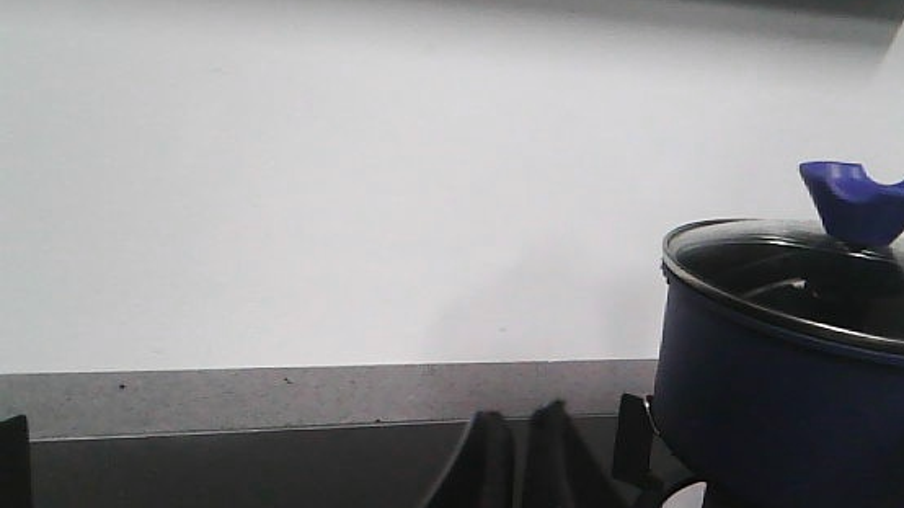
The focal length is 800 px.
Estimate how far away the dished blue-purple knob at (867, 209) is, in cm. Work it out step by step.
Physical size ≈ 3.0 cm
Opposite edges: (861, 245), (873, 179)
Apparent size = √((873 − 861)² + (245 − 179)²) = 67 px
Depth = focal length × physical size ÷ apparent size = 800 × 3.0 ÷ 67 = 35.8 cm
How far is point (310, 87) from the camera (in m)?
0.521
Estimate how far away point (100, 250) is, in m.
0.513
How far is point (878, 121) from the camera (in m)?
0.645
